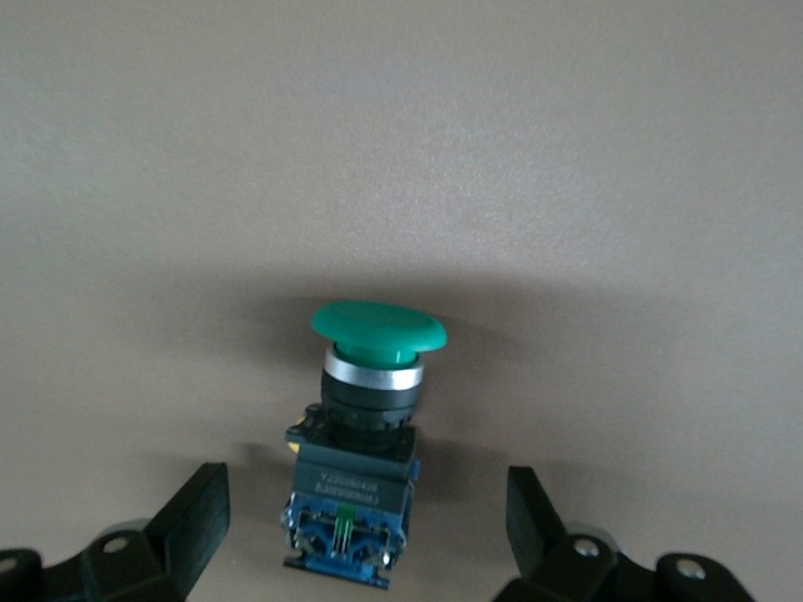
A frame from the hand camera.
### How big is the button @ x=377, y=330 along its longest side (centimeters)?
3.9 cm

### distance camera the button @ x=377, y=330
Give it in centimeters.
13.6 cm

